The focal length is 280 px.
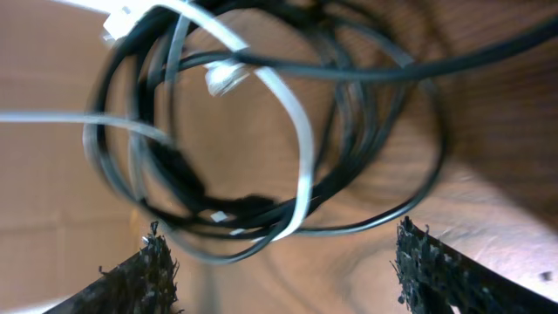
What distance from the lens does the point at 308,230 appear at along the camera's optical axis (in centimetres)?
20.8

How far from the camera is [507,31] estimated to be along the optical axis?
0.365 feet

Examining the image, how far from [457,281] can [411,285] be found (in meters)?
0.016

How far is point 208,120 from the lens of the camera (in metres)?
0.363

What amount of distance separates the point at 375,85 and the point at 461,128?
2.09 inches

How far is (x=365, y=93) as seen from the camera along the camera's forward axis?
166 mm

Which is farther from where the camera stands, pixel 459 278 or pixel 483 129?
pixel 483 129

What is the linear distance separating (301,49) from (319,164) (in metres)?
0.090

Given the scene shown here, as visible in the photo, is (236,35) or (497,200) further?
(236,35)

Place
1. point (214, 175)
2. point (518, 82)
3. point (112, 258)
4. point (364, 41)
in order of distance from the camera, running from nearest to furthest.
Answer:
point (518, 82) → point (364, 41) → point (214, 175) → point (112, 258)

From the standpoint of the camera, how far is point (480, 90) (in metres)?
0.119

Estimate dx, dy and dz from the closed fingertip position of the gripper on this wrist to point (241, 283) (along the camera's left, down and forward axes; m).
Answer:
(0.035, 0.096, 0.196)

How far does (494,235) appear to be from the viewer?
0.114 metres

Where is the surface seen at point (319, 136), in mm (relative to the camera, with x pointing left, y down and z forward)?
(-30, -13, 198)

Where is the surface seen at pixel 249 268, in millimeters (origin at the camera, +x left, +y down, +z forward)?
(26, 110, 277)

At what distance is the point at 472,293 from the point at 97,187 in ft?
2.927

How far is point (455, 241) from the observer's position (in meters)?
0.127

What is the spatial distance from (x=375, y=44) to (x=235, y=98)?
17.2 cm

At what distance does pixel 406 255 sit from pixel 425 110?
0.083m

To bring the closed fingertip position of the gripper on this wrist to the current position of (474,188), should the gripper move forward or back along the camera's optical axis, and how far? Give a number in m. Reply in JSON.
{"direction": "forward", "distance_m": 0.026}

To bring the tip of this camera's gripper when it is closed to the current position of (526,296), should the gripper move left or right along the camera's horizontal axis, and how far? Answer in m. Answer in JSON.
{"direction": "right", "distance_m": 0.046}

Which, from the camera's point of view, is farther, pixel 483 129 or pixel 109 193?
pixel 109 193

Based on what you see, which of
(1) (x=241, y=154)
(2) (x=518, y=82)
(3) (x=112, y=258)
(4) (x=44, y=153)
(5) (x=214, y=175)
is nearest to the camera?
(2) (x=518, y=82)

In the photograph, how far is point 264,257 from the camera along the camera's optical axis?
0.255m

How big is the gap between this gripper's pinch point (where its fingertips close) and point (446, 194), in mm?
88

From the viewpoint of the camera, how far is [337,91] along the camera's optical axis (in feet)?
0.603

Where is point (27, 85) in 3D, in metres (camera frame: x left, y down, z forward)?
(0.621, -0.174, 0.699)
